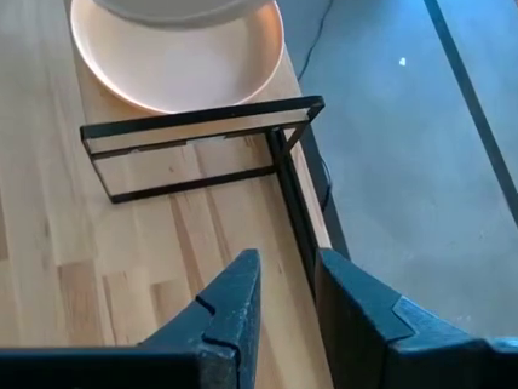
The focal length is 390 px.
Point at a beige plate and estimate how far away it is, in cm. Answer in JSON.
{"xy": [177, 70], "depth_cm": 35.6}
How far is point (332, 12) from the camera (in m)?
1.692
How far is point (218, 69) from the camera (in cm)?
36.6
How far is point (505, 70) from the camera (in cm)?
181.8
